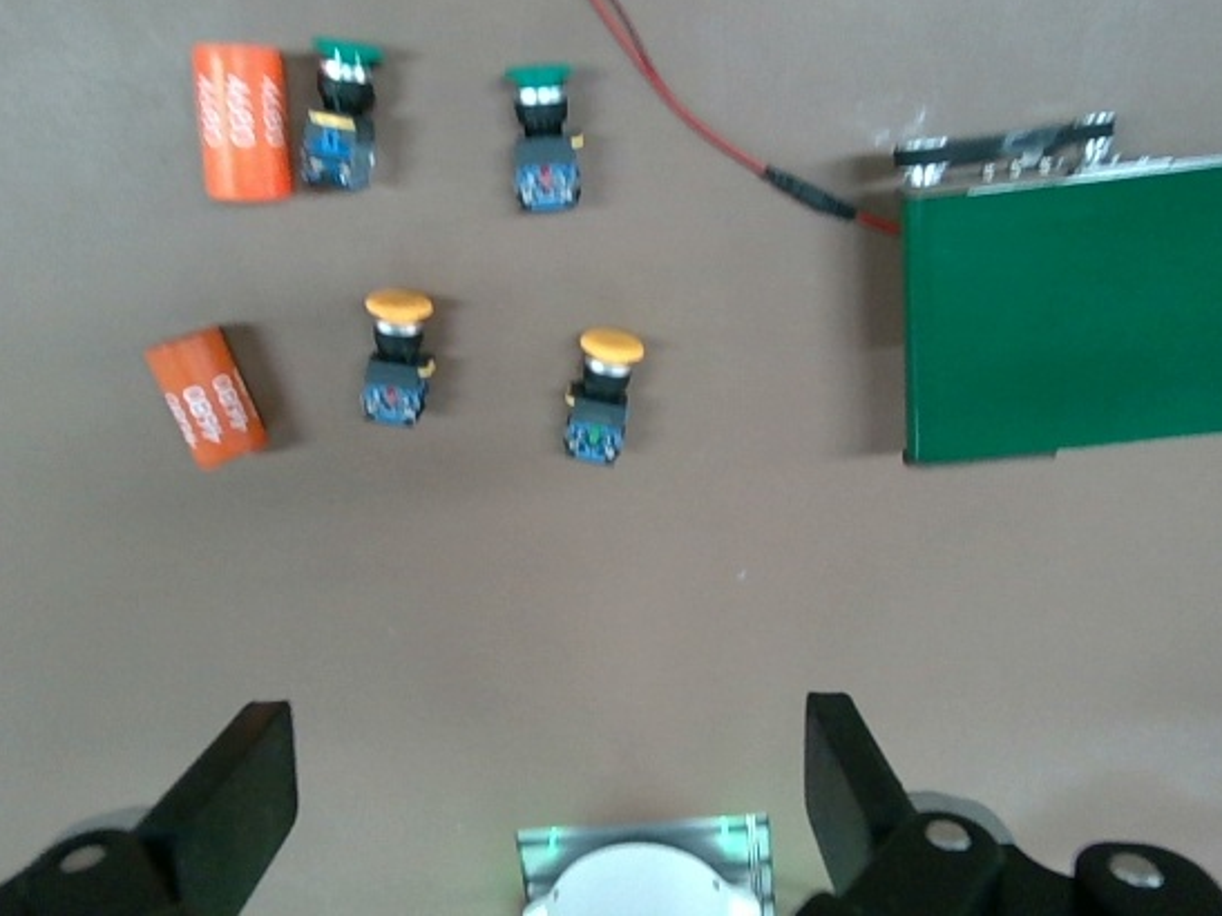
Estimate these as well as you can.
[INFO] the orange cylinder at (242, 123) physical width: 5 centimetres.
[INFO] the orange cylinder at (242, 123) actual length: 8 centimetres.
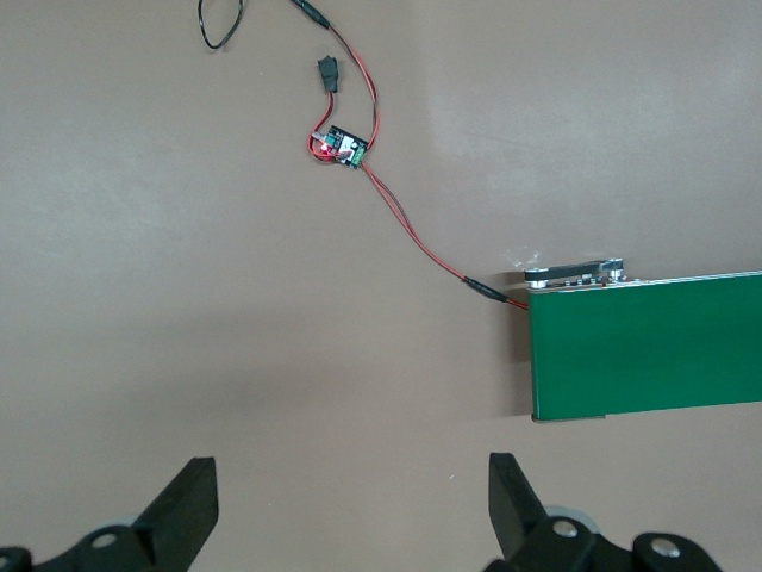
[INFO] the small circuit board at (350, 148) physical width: 5 centimetres.
